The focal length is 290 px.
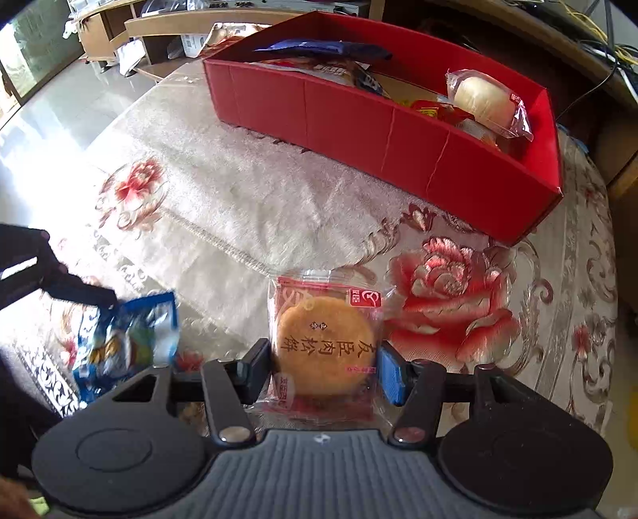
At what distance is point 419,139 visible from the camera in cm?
16.2

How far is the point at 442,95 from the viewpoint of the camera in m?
0.270

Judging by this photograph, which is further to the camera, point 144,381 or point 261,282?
point 261,282

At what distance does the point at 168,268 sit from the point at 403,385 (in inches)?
6.50

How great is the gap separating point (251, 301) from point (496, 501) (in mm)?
162

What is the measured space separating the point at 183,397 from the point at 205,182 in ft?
0.591

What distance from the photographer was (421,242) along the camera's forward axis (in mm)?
193

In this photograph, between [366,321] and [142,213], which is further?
[142,213]

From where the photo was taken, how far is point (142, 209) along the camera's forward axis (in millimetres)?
202

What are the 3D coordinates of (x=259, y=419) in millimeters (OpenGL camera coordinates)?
(-31, -70, -134)

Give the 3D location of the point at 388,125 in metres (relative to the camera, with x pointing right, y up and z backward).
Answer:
(0.041, 0.095, -0.165)

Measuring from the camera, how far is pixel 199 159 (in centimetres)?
22.3

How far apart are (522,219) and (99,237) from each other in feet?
1.034

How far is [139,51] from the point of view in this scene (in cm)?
57.2

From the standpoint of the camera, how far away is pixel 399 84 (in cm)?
27.6

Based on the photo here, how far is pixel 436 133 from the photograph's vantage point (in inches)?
5.93

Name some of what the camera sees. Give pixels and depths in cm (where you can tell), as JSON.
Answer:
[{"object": "clear-wrapped round cake", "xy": [323, 347]}, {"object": "red box", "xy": [382, 132], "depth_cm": 17.2}, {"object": "dark blue packet", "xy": [319, 48], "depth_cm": 16.1}]

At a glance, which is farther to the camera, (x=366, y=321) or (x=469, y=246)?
(x=469, y=246)
